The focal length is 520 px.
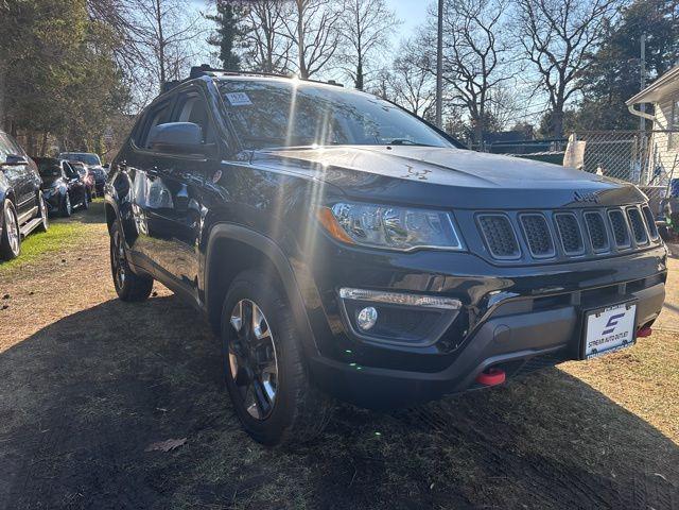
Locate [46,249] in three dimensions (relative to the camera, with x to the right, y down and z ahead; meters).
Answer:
(-4.44, -0.09, 7.93)

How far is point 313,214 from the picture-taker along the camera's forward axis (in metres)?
2.06

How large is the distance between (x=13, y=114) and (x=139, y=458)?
17.7m

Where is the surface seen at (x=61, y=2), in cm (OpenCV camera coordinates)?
(-676, -612, 1271)

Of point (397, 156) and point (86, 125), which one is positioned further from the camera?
point (86, 125)

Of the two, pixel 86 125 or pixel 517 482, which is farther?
pixel 86 125

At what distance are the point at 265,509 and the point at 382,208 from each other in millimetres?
1298

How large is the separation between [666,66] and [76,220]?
39032 millimetres

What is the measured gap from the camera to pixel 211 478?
2320mm

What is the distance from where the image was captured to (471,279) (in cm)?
187

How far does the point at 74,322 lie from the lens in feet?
14.6

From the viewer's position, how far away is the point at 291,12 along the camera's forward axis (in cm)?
3412

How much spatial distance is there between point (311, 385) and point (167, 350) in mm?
1982

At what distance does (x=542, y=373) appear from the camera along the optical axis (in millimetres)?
3447

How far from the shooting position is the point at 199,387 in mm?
3197

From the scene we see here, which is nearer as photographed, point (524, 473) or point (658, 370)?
point (524, 473)

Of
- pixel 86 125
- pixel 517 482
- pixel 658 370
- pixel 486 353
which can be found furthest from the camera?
pixel 86 125

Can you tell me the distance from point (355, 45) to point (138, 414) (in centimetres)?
4190

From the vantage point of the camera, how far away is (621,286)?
7.45 ft

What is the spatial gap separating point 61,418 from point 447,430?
2080 millimetres

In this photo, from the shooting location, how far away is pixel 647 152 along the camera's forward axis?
50.6ft

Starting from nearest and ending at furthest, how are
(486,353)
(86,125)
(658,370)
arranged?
(486,353), (658,370), (86,125)

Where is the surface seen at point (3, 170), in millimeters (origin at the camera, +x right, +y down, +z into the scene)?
(-4379, -1100, 6828)
